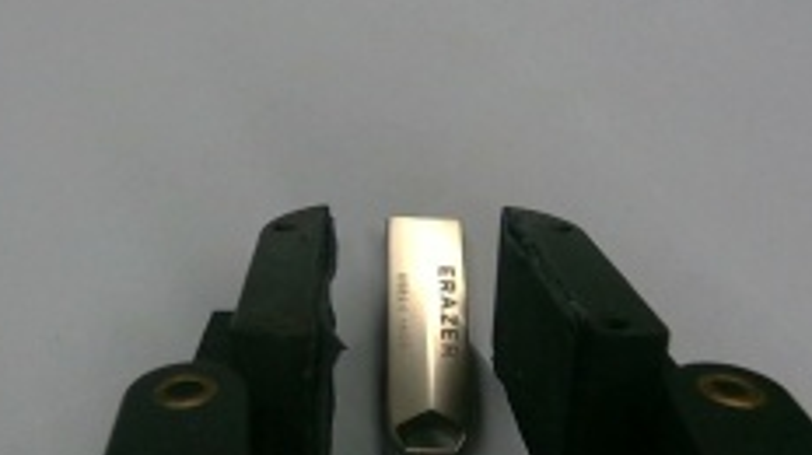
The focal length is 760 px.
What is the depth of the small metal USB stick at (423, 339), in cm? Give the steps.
Physical size ≈ 1.2 cm
Edges: (386, 339), (467, 339)
Apparent size = 467 - 386 = 81 px
Distance from the camera = focal length × physical size / apparent size = 760 × 1.2 / 81 = 11.3 cm
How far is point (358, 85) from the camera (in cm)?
14.2
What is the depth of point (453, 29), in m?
0.150
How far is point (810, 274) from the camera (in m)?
0.125
